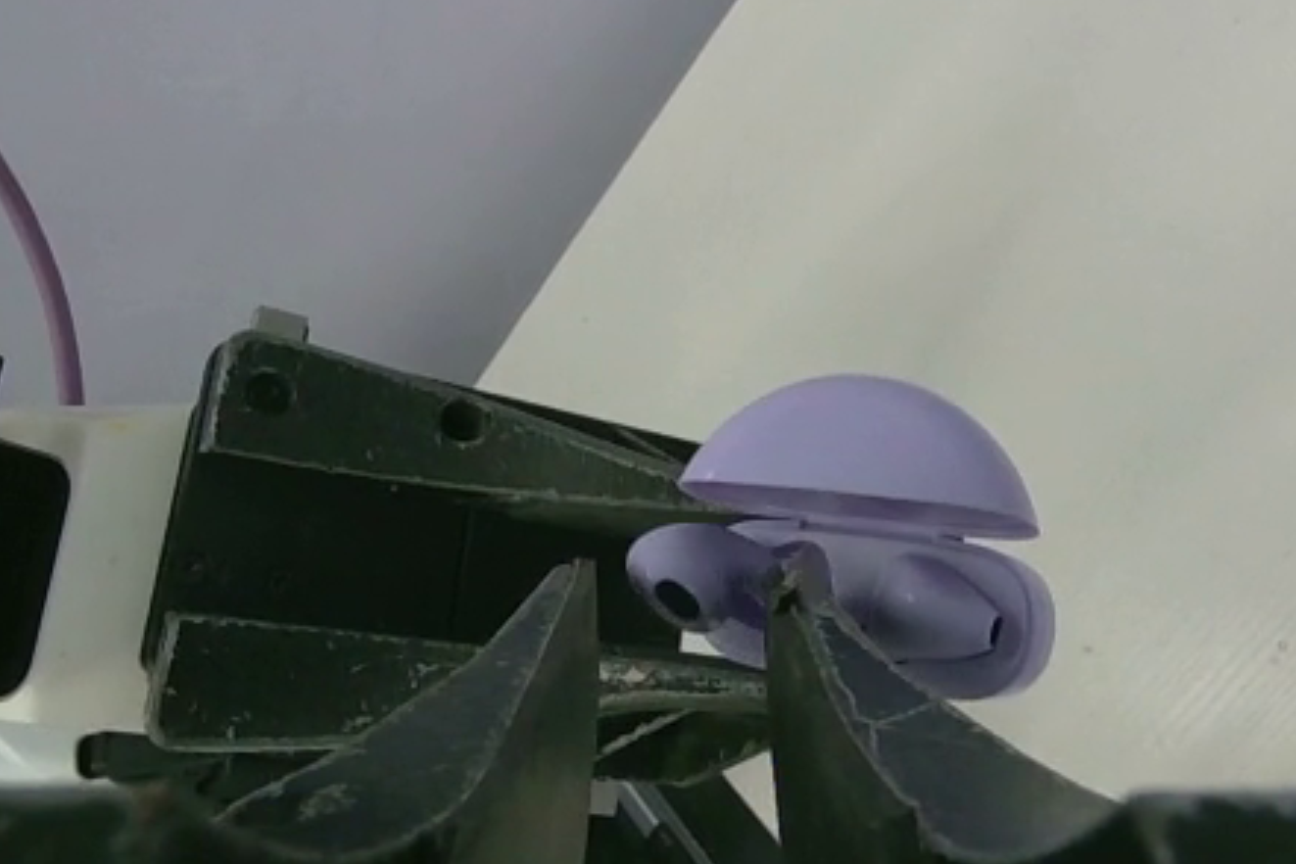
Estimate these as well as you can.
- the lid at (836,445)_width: 1.8 cm
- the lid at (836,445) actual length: 3.7 cm
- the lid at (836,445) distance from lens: 14.2 cm
